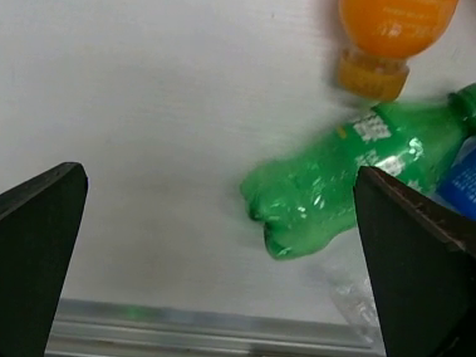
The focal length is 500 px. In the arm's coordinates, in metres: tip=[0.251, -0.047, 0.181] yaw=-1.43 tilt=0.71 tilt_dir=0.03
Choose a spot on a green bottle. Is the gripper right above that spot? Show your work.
Green bottle: pixel (335, 171)
Where the gripper would land: (204, 98)
Error right in the picture ≈ 0.072 m
Error up in the picture ≈ -0.034 m
Picture right, in the arm's axes = (cos(yaw), sin(yaw)) = (cos(-1.43), sin(-1.43)) = (0.140, -0.990)
Picture up, in the arm's axes = (-sin(yaw), cos(yaw)) = (0.990, 0.140)
Move = error right · picture right + error up · picture up = 0.072 · (0.140, -0.990) + (-0.034) · (0.990, 0.140) = (-0.024, -0.076) m
New position = tip + move = (0.251, -0.047) + (-0.024, -0.076) = (0.227, -0.123) m
Distance to move = √((-0.024)² + (-0.076)²) = 0.080 m
Lined up (within 0.02 m)? 0.080 ≥ 0.02, so no
